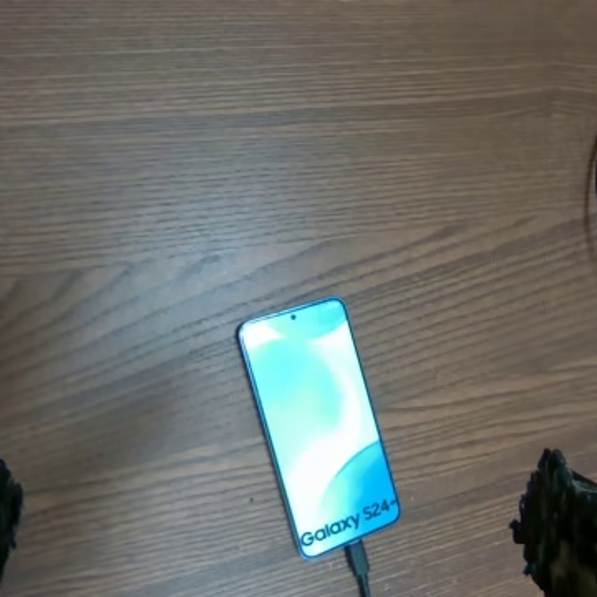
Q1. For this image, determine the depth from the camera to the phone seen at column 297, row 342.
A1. Approx. 35.1 centimetres

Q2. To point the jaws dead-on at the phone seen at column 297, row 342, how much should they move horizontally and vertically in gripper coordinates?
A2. Right: 1.3 centimetres / down: 10.7 centimetres

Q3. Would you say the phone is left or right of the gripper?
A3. Right

